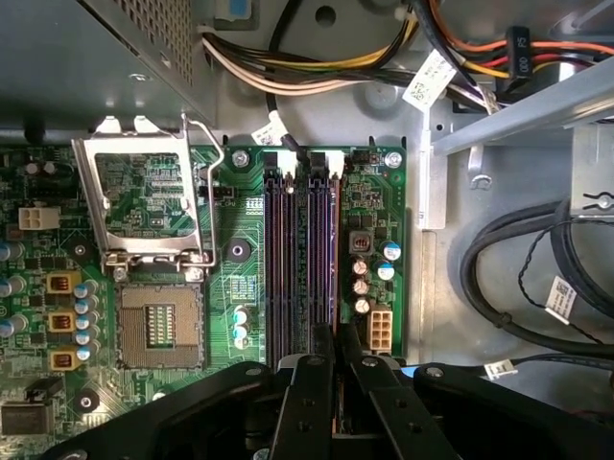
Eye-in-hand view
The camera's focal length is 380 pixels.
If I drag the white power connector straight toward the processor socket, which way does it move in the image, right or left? left
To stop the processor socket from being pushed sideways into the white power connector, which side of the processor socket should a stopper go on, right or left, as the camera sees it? right
